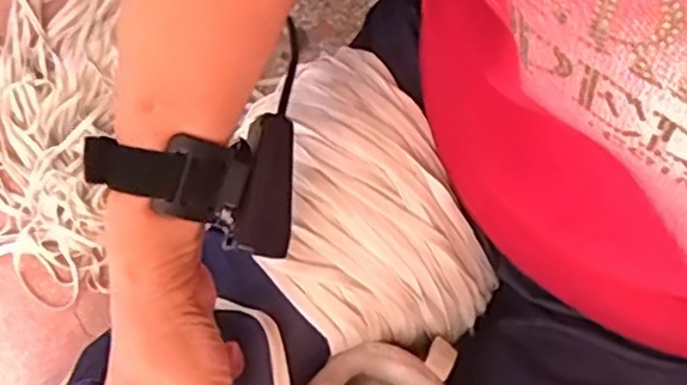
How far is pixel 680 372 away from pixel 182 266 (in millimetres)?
266

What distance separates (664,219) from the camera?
0.259 metres

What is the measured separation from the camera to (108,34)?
902mm

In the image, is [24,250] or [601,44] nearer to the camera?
[601,44]

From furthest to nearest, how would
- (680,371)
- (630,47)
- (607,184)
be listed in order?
(680,371)
(607,184)
(630,47)

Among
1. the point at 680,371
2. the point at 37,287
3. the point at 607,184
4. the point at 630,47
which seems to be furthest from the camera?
the point at 37,287

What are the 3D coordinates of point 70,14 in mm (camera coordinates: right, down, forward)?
(-345, -224, 913)

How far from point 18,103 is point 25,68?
0.144 feet

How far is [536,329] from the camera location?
1.400 feet

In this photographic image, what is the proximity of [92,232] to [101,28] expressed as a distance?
0.876 feet

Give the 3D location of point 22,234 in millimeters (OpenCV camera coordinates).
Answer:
(-377, 50, 850)

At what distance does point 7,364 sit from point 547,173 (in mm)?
729

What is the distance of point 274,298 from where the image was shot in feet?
1.286

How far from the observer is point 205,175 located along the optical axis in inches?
12.46

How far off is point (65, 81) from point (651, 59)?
0.829m

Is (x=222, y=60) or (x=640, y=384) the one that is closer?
(x=222, y=60)

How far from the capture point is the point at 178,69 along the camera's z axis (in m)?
0.299

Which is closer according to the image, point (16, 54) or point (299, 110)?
point (299, 110)

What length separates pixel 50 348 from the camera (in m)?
0.832

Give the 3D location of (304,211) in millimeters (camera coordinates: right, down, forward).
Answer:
(-21, 10, 385)

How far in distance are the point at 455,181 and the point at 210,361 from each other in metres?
0.169

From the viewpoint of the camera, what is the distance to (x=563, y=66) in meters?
0.210

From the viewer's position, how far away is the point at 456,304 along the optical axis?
0.430 metres
